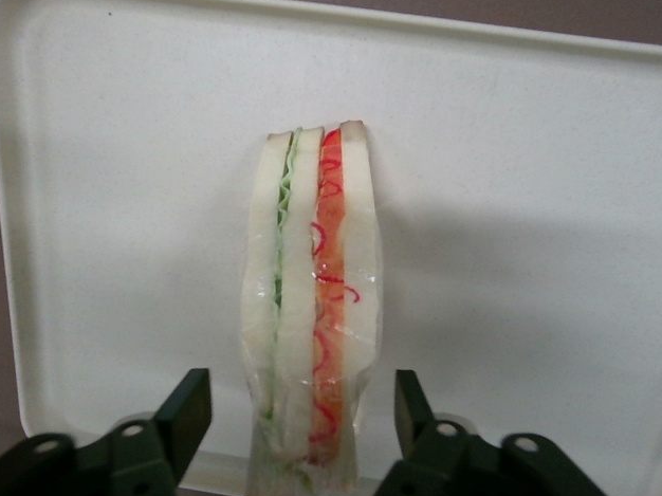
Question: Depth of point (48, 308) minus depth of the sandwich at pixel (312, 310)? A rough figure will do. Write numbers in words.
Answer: ninety millimetres

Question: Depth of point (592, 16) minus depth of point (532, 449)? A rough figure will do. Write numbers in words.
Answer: seventy-seven millimetres

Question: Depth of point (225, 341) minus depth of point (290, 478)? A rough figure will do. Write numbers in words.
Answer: eighty-six millimetres

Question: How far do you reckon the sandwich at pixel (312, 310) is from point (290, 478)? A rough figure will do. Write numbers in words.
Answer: sixty millimetres

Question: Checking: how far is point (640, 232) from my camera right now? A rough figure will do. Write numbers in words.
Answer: one hundred ninety-six millimetres

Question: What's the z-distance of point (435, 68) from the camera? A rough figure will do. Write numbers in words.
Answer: one hundred eighty-six millimetres

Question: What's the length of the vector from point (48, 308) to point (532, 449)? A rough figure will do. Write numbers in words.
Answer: two hundred fifty millimetres

